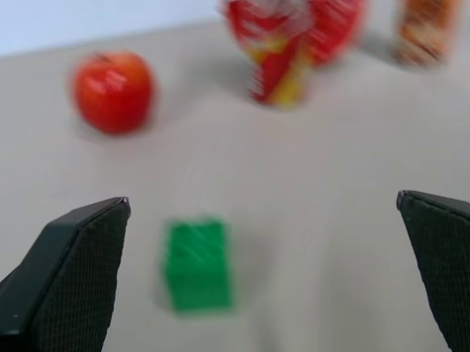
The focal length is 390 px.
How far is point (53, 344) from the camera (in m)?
0.06
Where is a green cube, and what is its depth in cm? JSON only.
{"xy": [200, 263], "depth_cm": 18.4}
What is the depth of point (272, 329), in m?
0.20
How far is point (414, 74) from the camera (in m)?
0.41
